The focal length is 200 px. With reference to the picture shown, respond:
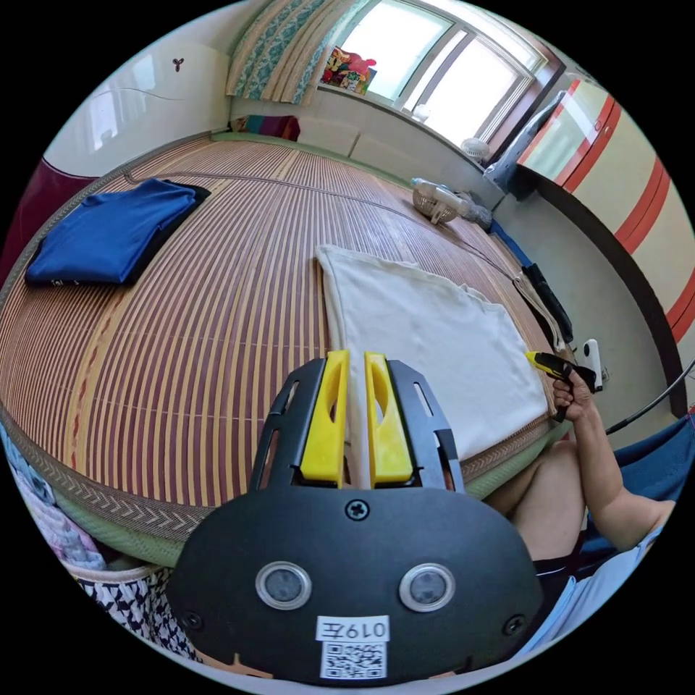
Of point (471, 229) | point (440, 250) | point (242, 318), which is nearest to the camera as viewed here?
point (242, 318)

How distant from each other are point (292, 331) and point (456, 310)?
563 mm

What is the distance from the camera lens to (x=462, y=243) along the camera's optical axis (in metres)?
1.35

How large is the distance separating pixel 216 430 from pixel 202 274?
0.35 metres

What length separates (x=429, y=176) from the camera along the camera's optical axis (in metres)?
2.17

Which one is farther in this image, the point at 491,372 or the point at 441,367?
the point at 491,372

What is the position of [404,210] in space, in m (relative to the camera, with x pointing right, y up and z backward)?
(0.353, 0.976, -1.168)

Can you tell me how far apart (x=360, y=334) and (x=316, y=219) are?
0.54m

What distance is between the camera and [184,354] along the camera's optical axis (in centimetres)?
28.6

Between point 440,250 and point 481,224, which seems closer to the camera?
point 440,250

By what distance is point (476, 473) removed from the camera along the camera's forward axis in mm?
421

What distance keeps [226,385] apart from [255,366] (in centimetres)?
6.0

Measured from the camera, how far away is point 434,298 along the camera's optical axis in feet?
2.03

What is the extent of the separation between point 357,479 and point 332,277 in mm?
418

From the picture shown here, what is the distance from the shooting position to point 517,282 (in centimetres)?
136.6

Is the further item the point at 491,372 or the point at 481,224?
the point at 481,224

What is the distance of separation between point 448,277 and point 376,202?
0.67 meters

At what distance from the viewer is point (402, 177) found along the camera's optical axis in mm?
2186

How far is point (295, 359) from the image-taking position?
1.216 ft

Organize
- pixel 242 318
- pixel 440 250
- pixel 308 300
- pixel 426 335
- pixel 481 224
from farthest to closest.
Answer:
1. pixel 481 224
2. pixel 440 250
3. pixel 426 335
4. pixel 308 300
5. pixel 242 318

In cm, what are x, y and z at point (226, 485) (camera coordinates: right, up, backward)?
(-18.7, -19.5, -22.9)

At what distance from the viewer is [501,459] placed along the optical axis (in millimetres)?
471

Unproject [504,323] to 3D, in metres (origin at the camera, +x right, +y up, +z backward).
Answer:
(0.728, 0.140, -0.809)
